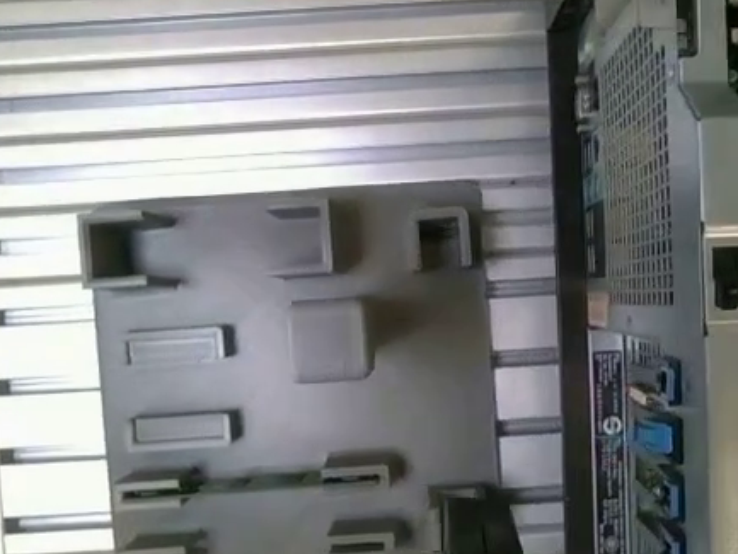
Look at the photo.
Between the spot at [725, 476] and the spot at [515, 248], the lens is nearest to the spot at [725, 476].
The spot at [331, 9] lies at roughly 38.8 centimetres from the camera.
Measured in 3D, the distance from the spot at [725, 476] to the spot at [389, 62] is 27.9 centimetres.
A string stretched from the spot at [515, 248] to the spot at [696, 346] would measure 17.1 centimetres.
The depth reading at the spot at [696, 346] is 20.9 centimetres.
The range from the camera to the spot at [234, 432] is 37.1 centimetres.
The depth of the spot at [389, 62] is 38.4 centimetres.
